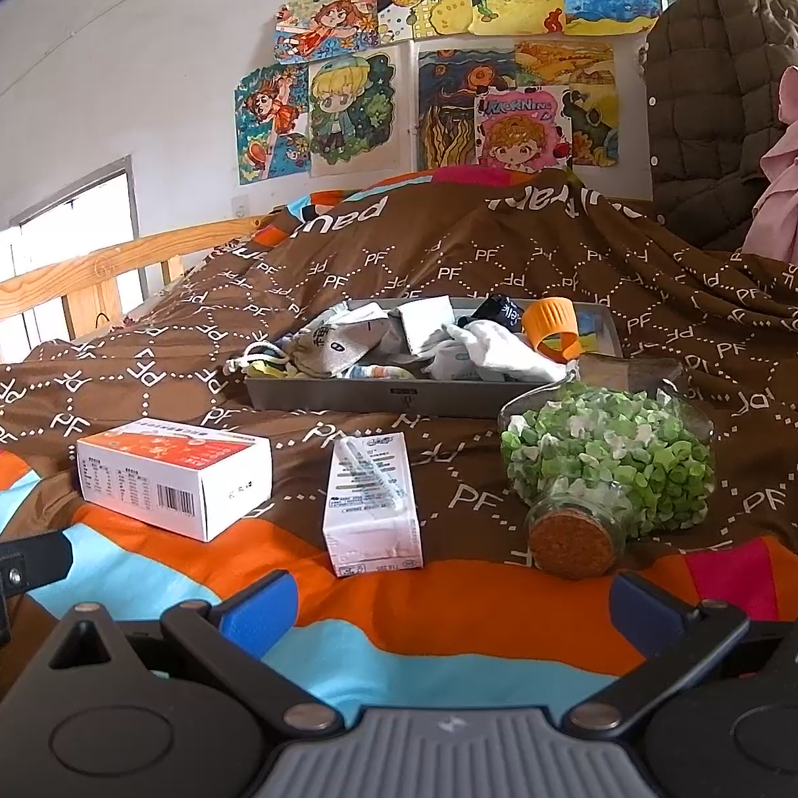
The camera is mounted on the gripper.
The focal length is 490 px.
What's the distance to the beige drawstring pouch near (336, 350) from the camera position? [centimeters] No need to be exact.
42 cm.
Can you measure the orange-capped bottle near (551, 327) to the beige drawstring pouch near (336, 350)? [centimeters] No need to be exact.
19 cm.
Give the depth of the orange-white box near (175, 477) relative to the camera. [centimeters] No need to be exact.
25 cm.
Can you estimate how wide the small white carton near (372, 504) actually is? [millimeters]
52 mm.
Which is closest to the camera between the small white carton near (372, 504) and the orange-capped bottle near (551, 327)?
The small white carton.
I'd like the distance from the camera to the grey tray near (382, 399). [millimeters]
413 mm.
